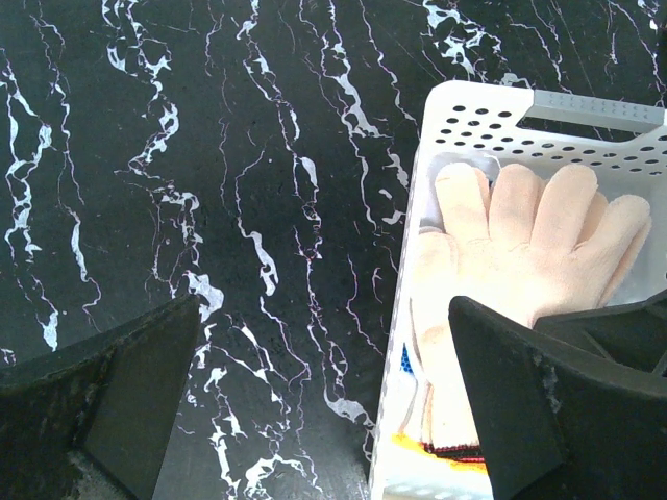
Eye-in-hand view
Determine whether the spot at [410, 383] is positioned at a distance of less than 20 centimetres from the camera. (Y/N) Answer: N
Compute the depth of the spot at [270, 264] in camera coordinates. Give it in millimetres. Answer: 324 millimetres
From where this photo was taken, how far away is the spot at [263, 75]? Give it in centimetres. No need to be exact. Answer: 34 centimetres
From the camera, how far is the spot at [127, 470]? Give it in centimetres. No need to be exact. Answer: 10 centimetres
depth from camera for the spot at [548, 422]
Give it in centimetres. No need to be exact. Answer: 8 centimetres
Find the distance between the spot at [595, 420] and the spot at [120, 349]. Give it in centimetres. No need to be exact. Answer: 10 centimetres
